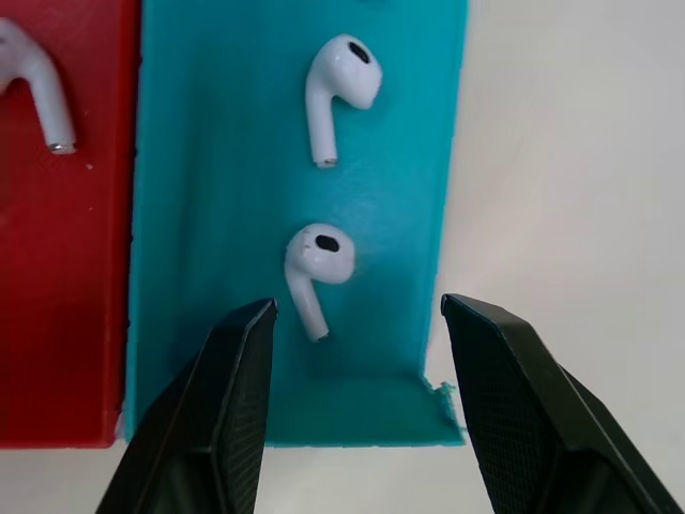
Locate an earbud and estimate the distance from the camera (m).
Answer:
[310, 263], 0.116 m

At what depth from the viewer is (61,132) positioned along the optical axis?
0.092 metres

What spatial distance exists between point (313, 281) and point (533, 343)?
0.068m

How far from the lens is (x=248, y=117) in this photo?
11.7 centimetres

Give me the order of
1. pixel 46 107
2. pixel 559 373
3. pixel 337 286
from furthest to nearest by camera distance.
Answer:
pixel 337 286
pixel 46 107
pixel 559 373

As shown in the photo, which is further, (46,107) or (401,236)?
(401,236)

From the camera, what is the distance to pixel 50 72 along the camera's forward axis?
0.303ft

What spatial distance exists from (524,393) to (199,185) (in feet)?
0.298

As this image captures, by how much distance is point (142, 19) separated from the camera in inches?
3.84

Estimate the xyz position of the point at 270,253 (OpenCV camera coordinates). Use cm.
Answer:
(-2.0, -0.1, 12.1)

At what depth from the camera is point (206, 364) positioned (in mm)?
67

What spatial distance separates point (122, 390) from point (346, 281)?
0.066 meters

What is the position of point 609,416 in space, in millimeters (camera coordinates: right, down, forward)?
(41, 24, 62)

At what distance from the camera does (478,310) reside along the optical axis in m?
0.084

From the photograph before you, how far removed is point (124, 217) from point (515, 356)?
3.41 inches

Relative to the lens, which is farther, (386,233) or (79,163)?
(386,233)

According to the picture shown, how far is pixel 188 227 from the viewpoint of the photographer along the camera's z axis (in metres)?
0.110

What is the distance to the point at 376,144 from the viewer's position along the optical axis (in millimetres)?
125
